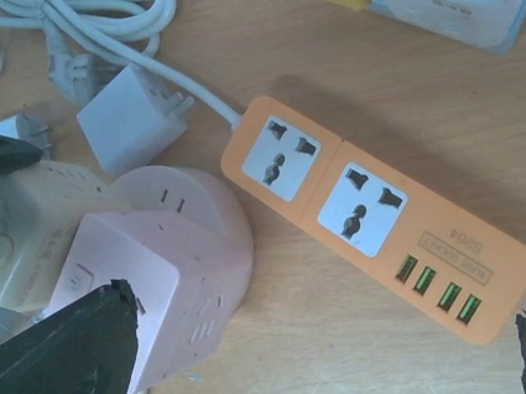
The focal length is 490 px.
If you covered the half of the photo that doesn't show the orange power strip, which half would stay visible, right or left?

Right.

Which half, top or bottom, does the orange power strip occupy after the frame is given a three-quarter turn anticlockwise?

Bottom.

